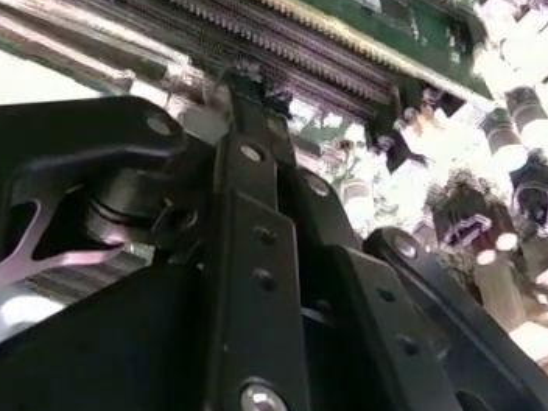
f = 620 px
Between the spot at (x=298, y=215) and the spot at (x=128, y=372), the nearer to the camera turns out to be the spot at (x=128, y=372).
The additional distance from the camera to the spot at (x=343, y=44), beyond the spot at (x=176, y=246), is 3.9 cm.
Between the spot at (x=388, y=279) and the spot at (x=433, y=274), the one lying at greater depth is the spot at (x=433, y=274).
